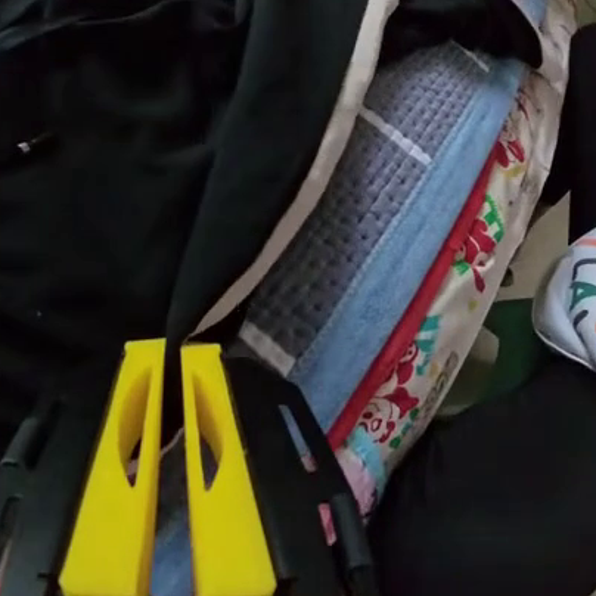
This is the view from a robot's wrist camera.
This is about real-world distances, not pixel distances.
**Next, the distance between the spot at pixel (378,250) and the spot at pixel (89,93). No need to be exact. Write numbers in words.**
Twenty-one centimetres

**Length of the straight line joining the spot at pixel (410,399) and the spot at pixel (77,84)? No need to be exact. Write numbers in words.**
Thirty centimetres

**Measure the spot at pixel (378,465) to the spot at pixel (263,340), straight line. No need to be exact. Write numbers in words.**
Twelve centimetres

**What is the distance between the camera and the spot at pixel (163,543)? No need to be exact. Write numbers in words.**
Eighteen centimetres

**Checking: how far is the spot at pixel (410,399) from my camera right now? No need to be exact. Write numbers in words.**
Twenty-eight centimetres

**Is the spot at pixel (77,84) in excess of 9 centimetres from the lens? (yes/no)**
Yes

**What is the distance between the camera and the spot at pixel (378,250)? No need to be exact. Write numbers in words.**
Twenty-eight centimetres

